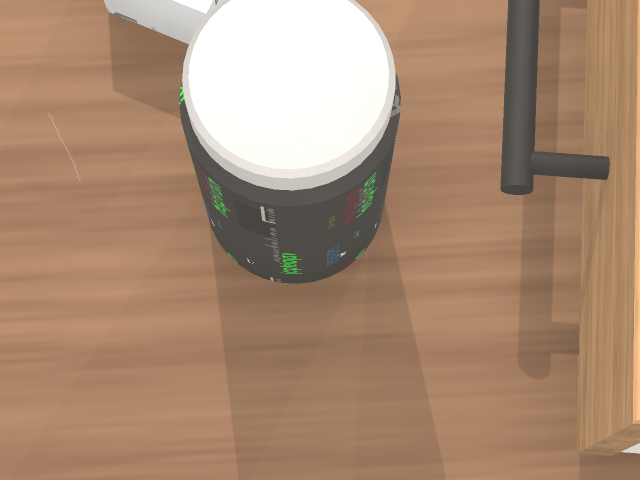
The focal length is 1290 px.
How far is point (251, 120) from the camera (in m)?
0.359
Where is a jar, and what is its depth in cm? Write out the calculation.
Pixel: (291, 132)
Edges: (187, 142), (394, 142)
Span in pixels = 394 - 187 = 207 px
True span: about 6.1 cm
Distance from the camera = focal length * true span / span in pixels = 1290 * 6.1 / 207 = 38.0 cm
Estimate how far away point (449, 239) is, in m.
0.478
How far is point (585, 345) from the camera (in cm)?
44.6
